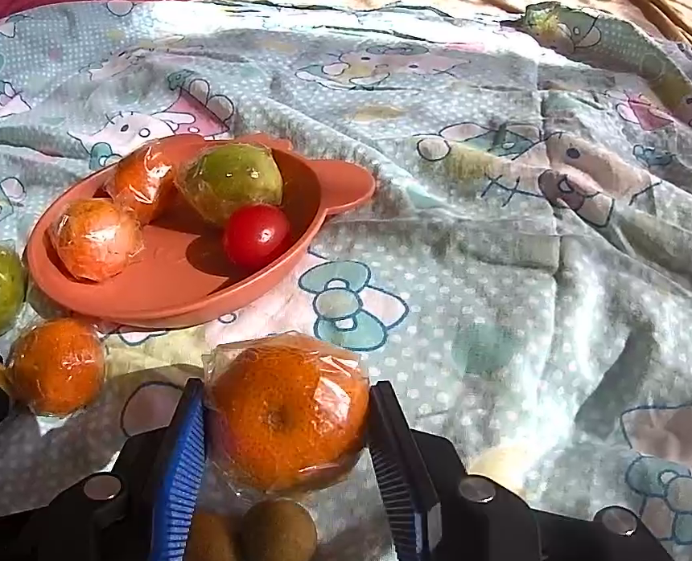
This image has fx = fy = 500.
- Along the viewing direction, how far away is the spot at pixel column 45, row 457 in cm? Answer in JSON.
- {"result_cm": 15.2}
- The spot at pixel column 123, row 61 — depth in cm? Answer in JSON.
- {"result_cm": 39.4}
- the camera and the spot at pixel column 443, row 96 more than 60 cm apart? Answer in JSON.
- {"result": false}
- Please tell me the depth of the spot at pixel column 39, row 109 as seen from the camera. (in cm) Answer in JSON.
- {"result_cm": 34.4}
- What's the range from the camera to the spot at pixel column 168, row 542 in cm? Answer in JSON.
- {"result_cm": 7.1}
